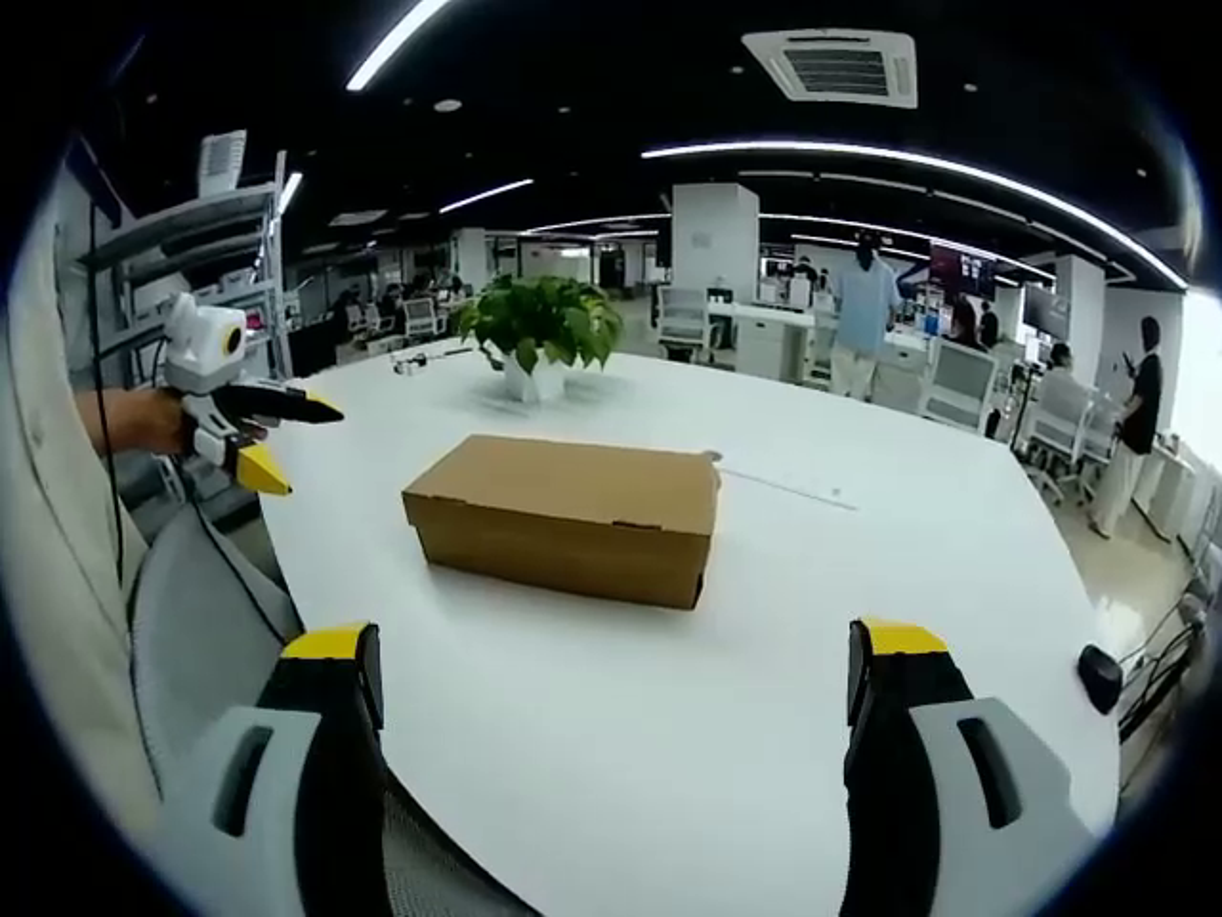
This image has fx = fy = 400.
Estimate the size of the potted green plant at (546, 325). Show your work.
Physical span ~ 28.5 cm
Opposite edges: (497, 368), (593, 285)
Span in the image = sqrt((593 - 497)**2 + (368 - 285)**2) = 127 px
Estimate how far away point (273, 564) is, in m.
0.388
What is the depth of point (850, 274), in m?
2.135
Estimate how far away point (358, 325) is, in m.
5.346
